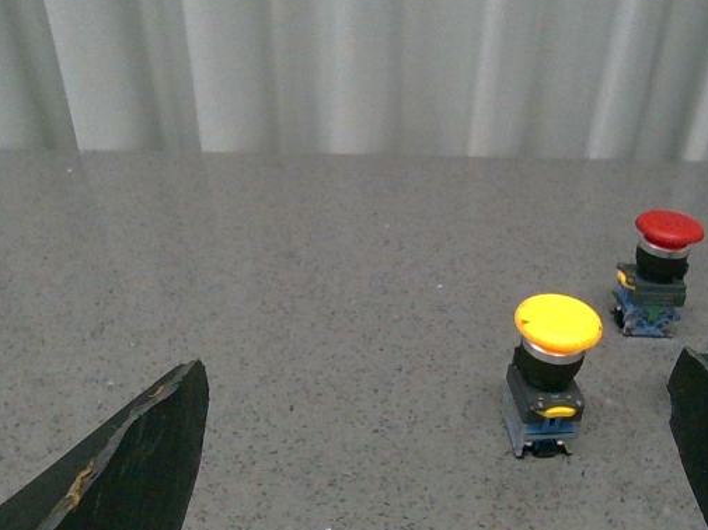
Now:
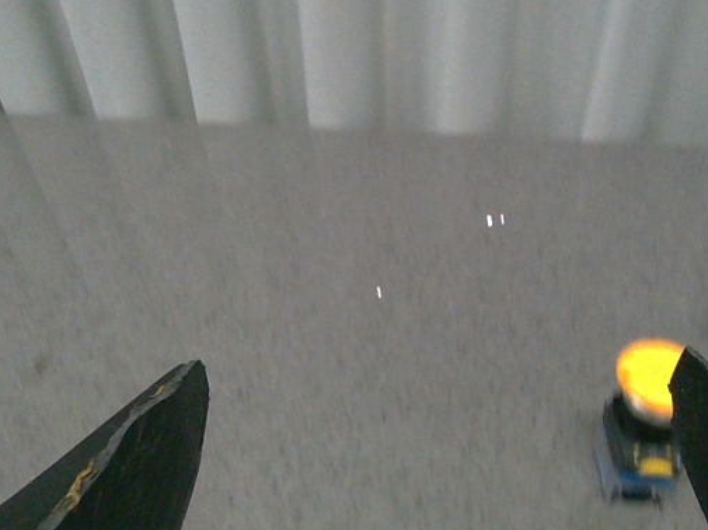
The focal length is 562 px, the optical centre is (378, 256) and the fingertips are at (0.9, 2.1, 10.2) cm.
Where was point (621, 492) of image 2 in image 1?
[530, 449]
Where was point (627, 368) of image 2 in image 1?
[525, 318]
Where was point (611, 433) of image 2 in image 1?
[516, 389]
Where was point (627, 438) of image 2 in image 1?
[531, 389]
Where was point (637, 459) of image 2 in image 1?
[542, 408]
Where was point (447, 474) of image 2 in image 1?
[361, 454]
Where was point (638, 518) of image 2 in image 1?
[548, 468]
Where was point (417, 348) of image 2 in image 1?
[322, 342]
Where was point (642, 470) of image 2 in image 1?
[547, 414]
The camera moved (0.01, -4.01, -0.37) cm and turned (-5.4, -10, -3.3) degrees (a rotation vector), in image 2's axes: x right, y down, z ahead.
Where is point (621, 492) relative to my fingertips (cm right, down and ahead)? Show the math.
In image 1: (530, 449)
Lens distortion: small
Corrected for the turn = (530, 449) rotated by (5.4, 10, 3.3) degrees = (625, 413)
Parallax in y = 413 - 492 = -79 px
Pixels from centre = 413 - 256 = 157 px
Depth = (focal length * move down - pixels from centre * move ahead) / parallax = (562 * (-4.01) - 157 * (-0.37)) / (-79) = (-2253.62 - (-58.09)) / (-79) = -2195.53 / (-79) = 27.8 cm
Right of the camera: about 12.2 cm
Down from the camera: about 11.8 cm
From the fingertips = (right, down, depth) - fingertips = (12.2, 11.8, 27.8) - (0.9, 2.1, 10.2) = (11.3, 9.7, 17.6) cm
Between the fingers? no
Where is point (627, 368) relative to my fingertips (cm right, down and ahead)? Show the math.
In image 1: (525, 318)
Lens distortion: small
Corrected for the turn = (525, 318) rotated by (5.4, 10, 3.3) degrees = (632, 279)
Parallax in y = 279 - 368 = -89 px
Pixels from centre = 279 - 256 = 23 px
Depth = (focal length * move down - pixels from centre * move ahead) / parallax = (562 * (-4.01) - 23 * (-0.37)) / (-89) = (-2253.62 - (-8.51)) / (-89) = -2245.11 / (-89) = 25.2 cm
Right of the camera: about 11.3 cm
Down from the camera: about 5.1 cm
From the fingertips = (right, down, depth) - fingertips = (11.3, 5.1, 25.2) - (0.9, 2.1, 10.2) = (10.4, 3.0, 15.0) cm
Between the fingers? no
